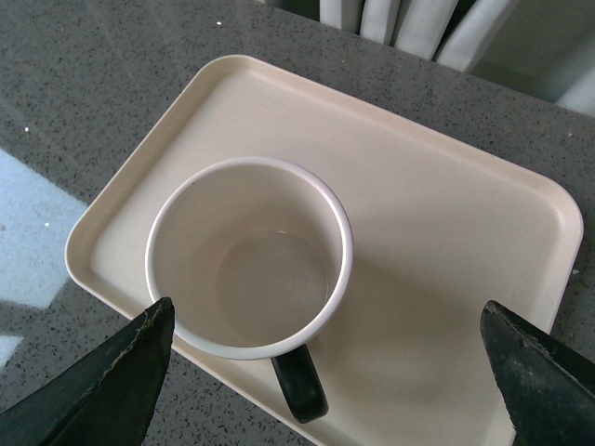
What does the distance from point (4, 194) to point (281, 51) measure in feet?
0.84

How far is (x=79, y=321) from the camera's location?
9.64 inches

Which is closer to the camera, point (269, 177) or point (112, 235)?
point (269, 177)

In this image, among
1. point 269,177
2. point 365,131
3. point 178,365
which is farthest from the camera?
point 365,131

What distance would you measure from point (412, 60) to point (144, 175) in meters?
0.24

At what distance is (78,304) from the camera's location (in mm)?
250

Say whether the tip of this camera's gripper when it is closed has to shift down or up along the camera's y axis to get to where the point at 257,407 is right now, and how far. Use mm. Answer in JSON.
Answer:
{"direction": "down", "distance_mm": 85}

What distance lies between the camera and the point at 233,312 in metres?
0.24

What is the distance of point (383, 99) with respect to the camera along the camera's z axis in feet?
1.00

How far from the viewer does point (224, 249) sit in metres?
0.25

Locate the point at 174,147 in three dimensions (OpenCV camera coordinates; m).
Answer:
(-0.099, -0.064, 0.295)

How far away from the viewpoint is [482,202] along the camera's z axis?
26.2 cm

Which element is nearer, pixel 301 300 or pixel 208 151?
pixel 301 300

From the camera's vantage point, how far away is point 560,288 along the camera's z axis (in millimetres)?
229

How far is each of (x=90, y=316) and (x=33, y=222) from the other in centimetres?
9.3

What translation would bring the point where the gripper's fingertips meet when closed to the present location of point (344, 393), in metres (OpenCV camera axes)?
(0.020, 0.077, 0.119)

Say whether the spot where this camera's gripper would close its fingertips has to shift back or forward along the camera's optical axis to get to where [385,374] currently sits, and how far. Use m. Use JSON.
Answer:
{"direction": "forward", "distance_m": 0.122}

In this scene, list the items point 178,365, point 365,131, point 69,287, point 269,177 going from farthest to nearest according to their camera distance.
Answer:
point 365,131
point 69,287
point 178,365
point 269,177

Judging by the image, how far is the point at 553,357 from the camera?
2.98 inches

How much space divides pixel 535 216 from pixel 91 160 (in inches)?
13.29

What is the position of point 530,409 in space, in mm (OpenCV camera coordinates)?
(52, 40, 81)

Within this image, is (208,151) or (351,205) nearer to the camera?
(351,205)

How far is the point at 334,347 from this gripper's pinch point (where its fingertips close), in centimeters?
14.0

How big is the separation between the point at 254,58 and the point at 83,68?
162 millimetres

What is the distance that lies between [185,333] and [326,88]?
0.720 ft

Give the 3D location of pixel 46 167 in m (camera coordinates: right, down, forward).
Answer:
(-0.202, -0.048, 0.295)

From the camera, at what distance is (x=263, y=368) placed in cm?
22.7
